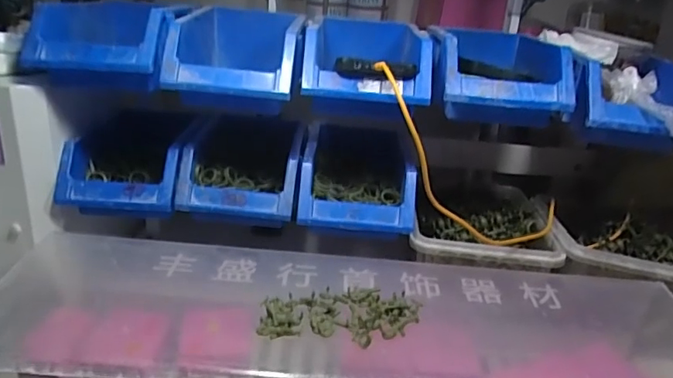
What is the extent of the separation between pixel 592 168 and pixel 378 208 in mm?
312

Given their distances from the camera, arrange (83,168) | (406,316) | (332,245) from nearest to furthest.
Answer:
(406,316) < (83,168) < (332,245)

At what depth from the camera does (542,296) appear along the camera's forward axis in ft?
1.543

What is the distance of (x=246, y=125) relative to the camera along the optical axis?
2.154ft

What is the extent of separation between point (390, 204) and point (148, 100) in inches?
12.84

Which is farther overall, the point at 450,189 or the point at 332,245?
the point at 332,245

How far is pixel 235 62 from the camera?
2.046 feet

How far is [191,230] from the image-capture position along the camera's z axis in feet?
2.404

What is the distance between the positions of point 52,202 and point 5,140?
0.254 feet

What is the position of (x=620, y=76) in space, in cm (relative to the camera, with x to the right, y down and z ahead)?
(28.1, -11.1, 49.5)

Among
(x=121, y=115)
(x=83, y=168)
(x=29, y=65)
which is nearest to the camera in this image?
(x=29, y=65)

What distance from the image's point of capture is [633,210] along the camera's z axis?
0.579m

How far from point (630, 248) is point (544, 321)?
0.632 feet

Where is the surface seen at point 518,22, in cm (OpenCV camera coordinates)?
(22.2, -20.3, 60.9)

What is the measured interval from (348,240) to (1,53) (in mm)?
487

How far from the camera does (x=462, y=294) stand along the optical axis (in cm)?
46.6

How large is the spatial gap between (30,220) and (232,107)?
26.3 centimetres

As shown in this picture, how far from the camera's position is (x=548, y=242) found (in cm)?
53.9

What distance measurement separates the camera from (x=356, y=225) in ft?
1.692

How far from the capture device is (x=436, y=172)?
65.1 cm

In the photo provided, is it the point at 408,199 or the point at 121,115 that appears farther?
the point at 121,115

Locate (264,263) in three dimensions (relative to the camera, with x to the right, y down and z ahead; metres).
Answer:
(-0.070, 0.072, 0.485)
